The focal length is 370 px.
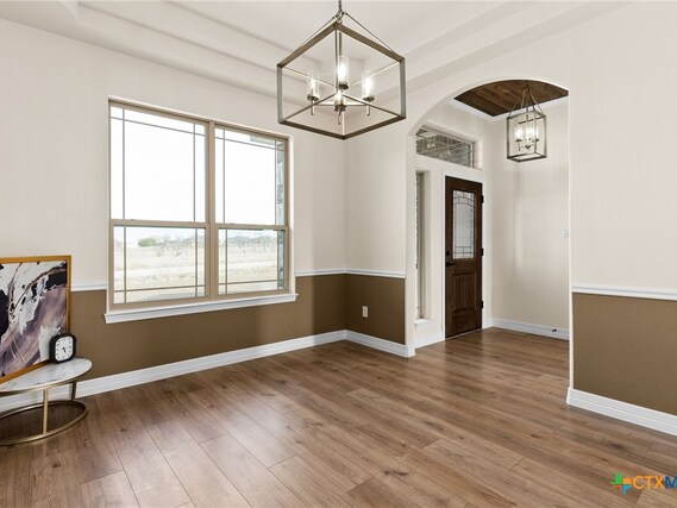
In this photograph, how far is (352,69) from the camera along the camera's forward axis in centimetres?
399

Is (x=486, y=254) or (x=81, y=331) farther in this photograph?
(x=486, y=254)

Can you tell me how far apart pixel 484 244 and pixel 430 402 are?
10.5 ft

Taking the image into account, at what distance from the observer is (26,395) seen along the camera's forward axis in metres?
2.64

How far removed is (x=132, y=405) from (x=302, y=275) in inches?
83.8

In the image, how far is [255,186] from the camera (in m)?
3.99

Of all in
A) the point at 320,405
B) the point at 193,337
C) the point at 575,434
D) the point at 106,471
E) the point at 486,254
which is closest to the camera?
the point at 106,471

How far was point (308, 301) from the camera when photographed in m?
4.38

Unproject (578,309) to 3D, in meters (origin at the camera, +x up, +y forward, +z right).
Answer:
(-0.41, 2.74, 1.76)

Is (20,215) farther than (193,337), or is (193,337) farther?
(193,337)

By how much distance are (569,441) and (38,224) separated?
152 inches

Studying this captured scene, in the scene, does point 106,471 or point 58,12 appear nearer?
point 106,471

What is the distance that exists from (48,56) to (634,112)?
4.19 m

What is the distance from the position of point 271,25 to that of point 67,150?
202 centimetres

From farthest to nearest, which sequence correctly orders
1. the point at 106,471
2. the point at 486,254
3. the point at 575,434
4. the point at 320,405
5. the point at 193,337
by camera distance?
the point at 486,254 → the point at 193,337 → the point at 320,405 → the point at 575,434 → the point at 106,471

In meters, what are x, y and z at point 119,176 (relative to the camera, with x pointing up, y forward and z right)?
(0.67, 3.13, -1.89)

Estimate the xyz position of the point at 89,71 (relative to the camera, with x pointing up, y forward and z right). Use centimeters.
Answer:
(146, 291, -199)

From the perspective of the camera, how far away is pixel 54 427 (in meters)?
2.38

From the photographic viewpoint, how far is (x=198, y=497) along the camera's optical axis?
1722 millimetres

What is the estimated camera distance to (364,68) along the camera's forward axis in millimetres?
4002

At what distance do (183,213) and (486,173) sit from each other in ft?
13.6

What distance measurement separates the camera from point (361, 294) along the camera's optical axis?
14.9ft

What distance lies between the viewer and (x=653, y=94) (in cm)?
240
